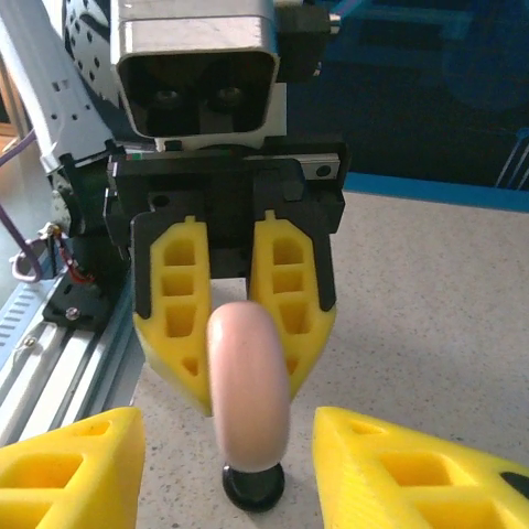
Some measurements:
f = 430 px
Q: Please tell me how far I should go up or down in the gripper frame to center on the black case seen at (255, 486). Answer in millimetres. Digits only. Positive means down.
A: 221
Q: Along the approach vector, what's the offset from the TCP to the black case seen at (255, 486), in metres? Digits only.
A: 0.152
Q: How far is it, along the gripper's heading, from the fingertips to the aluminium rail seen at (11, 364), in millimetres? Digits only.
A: 263
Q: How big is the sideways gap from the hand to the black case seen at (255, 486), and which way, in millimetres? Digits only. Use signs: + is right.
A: 23
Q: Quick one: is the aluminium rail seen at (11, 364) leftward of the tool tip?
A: yes
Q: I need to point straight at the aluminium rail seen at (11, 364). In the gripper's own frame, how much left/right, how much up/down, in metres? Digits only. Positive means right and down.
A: (-0.206, 0.194)
